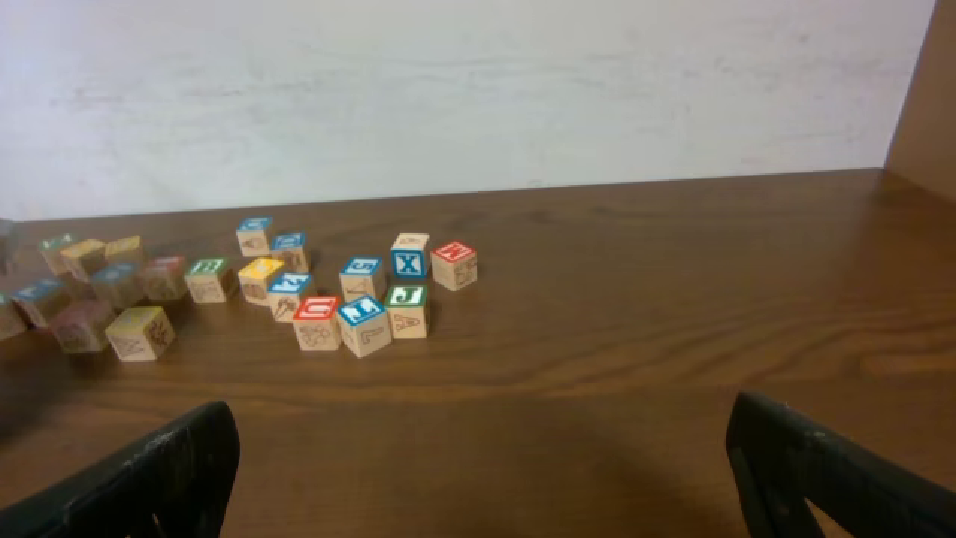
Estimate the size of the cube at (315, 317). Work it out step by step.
Actual span ~ 4.0 cm
Opposite edges: (314, 298), (318, 350)
Apparent span = sqrt((318 - 314)**2 + (350 - 298)**2) = 52 px
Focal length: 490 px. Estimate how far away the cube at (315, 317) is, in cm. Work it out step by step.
Distance = focal length * actual span / apparent span = 490 * 4.0 / 52 = 37.7 cm
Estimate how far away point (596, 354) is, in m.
0.352
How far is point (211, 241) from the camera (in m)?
0.546
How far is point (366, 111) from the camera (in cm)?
56.5
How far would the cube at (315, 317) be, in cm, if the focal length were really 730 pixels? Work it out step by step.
Distance = focal length * actual span / apparent span = 730 * 4.0 / 52 = 56.2 cm
